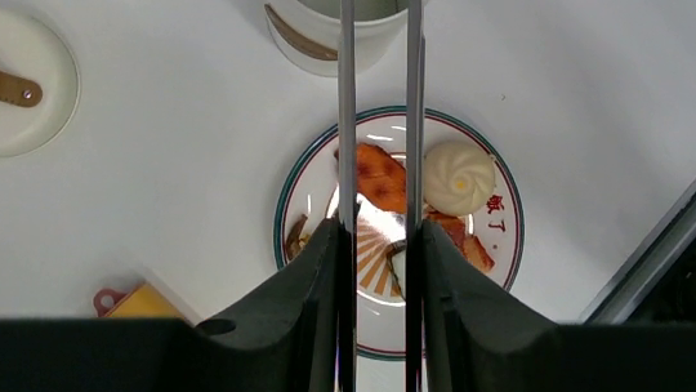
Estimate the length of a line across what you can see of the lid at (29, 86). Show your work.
Real size ≈ 9.6 cm
Edges: (29, 16), (29, 151)
Size in pixels = 151 - 16 = 135 px
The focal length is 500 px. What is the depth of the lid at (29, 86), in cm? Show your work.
Distance = focal length * real size / size in pixels = 500 * 9.6 / 135 = 35.6 cm
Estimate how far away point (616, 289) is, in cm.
46.2
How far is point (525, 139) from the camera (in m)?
0.437
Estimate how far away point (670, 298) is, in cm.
45.5
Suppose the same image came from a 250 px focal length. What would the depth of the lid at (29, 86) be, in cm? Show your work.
Distance = focal length * real size / size in pixels = 250 * 9.6 / 135 = 17.8 cm
